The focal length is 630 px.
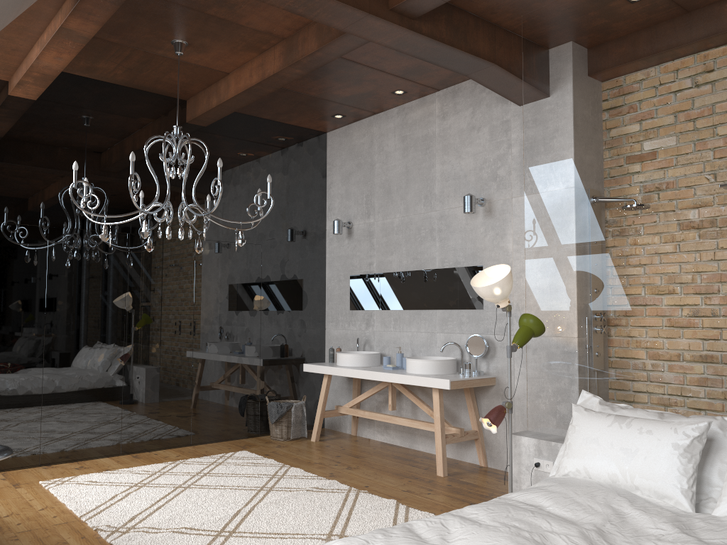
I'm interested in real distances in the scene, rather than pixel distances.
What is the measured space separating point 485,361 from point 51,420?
3677 mm

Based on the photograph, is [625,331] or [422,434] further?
[422,434]

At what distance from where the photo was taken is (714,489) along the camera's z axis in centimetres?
295

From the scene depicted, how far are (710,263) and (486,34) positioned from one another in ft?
7.26

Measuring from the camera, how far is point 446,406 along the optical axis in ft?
18.5

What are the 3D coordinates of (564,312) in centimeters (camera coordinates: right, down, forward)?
(129, 26, 405)

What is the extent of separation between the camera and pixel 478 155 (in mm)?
5493

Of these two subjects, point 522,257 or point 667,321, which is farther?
point 522,257

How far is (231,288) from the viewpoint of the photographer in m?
6.40

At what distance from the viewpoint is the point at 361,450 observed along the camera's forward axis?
5859mm

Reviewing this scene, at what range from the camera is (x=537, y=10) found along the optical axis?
4.31 metres

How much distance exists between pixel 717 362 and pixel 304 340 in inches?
173

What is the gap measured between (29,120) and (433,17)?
11.4 feet

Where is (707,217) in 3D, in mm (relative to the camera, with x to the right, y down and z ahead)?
(1858, -297, 3401)

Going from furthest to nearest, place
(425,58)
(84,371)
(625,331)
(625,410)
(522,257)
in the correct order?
(84,371), (522,257), (425,58), (625,331), (625,410)

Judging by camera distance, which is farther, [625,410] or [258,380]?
[258,380]

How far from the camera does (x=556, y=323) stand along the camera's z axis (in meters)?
4.09

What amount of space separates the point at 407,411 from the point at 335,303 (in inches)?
61.4

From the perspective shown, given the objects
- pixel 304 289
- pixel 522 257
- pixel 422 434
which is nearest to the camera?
pixel 522 257

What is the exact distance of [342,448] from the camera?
5952 millimetres

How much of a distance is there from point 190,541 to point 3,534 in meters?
1.12

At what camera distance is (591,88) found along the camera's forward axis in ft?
13.0

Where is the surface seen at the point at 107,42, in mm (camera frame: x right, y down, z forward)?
(-1984, -1781, 4881)
